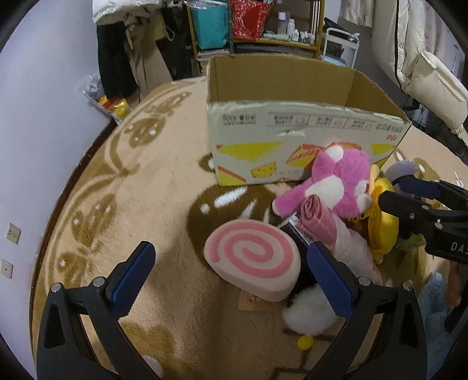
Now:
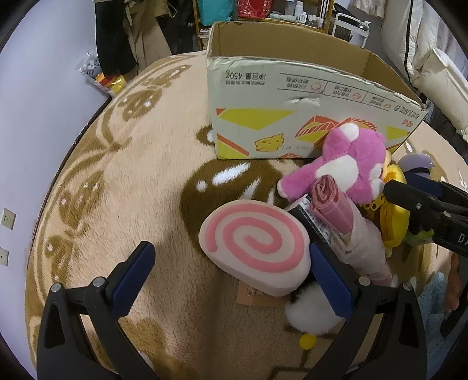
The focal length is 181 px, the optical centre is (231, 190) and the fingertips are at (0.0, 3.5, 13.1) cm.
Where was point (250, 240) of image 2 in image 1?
[247, 252]
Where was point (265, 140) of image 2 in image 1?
[259, 168]
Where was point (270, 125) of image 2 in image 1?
[262, 155]
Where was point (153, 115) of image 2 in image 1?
[158, 143]
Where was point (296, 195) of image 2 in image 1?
[288, 213]
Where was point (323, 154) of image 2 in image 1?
[312, 176]
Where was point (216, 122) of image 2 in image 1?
[216, 155]
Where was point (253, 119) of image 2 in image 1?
[247, 152]
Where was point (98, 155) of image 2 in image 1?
[108, 179]
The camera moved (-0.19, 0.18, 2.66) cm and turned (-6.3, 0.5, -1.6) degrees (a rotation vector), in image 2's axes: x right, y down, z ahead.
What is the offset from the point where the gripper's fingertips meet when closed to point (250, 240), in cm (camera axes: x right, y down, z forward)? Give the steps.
Same point in image 1: (247, 252)
Lens distortion: small
Without the rotation = (247, 252) rotated by (6.3, -0.5, 1.6) degrees = (244, 231)
Parallax in y = 231 − 240 = -9 px, too small to triangulate
Depth ≈ 11.1 cm
Right of the camera = (x − centre x) × depth / focal length = (250 − 231) × 11.1 / 181 = 1.2 cm
Down from the camera = (y − centre y) × depth / focal length = (240 − 190) × 11.1 / 181 = 3.1 cm
From the fingertips = (right, down, depth) − fingertips = (1.2, 3.1, 11.1) − (0.0, 3.5, 13.1) = (1.2, -0.4, -2.0) cm
Between the fingers? yes
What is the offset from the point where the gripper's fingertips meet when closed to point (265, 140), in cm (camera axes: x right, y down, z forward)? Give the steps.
Same point in image 1: (259, 168)
Lens distortion: small
Without the rotation = (259, 168) rotated by (6.3, -0.5, 1.6) degrees = (259, 148)
Parallax in y = 148 − 140 = 8 px, too small to triangulate
Depth ≈ 16.3 cm
Right of the camera ≈ 3.1 cm
Down from the camera ≈ -4.7 cm
From the fingertips = (right, down, depth) − fingertips = (3.1, -4.7, 16.3) − (0.0, 3.5, 13.1) = (3.1, -8.2, 3.2) cm
Between the fingers? no
